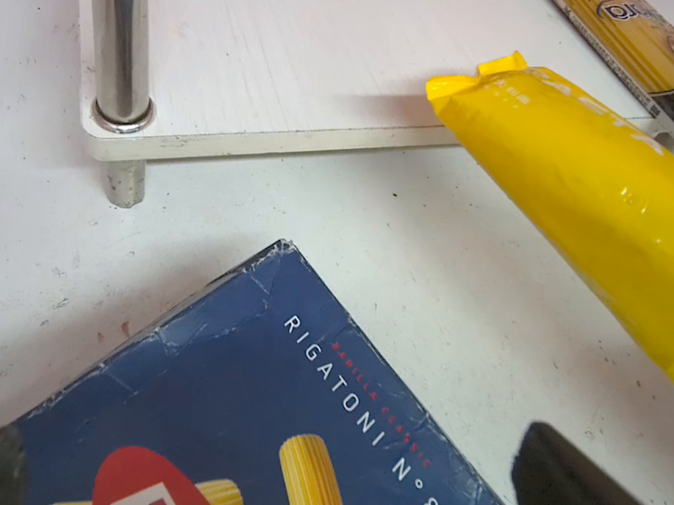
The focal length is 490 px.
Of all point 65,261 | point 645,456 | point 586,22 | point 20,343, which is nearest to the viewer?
point 20,343

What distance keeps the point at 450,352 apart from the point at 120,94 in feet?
0.715

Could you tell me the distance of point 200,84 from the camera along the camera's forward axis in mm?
254

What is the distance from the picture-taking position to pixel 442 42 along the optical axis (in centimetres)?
34.8

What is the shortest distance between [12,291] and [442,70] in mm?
286

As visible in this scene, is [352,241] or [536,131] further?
[352,241]

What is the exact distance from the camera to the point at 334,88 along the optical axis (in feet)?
0.940

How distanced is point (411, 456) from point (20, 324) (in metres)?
0.187

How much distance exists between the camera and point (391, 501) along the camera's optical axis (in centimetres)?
18.7

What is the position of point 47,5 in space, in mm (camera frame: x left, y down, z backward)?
(227, -181, -337)

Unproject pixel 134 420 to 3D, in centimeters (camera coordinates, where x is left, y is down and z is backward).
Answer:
(6.7, 5.1, -16.4)

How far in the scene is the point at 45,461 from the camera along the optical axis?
0.486ft

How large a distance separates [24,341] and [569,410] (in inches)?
11.29

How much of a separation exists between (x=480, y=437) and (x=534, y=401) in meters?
0.042

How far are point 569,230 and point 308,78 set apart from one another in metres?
0.154

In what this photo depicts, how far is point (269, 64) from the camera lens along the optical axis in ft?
0.916

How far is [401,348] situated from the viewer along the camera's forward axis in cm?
28.8

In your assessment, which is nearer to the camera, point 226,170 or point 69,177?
point 69,177

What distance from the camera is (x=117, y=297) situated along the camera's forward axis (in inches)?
9.87

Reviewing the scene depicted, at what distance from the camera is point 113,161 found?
0.765 ft

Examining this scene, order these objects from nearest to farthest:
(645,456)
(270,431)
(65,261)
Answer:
1. (270,431)
2. (65,261)
3. (645,456)

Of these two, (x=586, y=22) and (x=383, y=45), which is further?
(x=586, y=22)

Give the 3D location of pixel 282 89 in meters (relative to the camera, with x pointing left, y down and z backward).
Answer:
(0.032, -0.088, -0.272)
